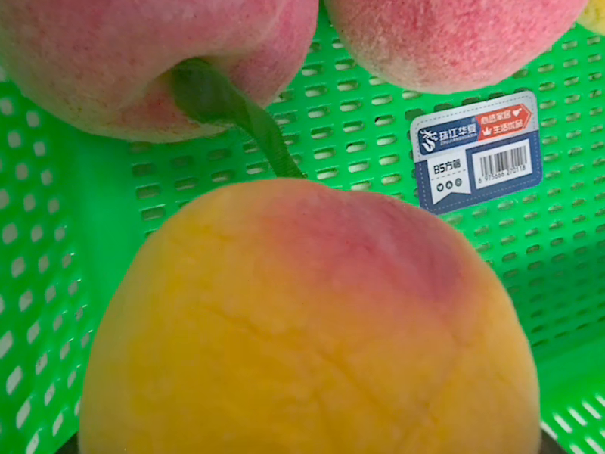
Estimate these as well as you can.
> Is the small label less broad than 67 millimetres?
Yep
> Move the small label, not the camera: which way, horizontally, gets it centred in the image?
Left
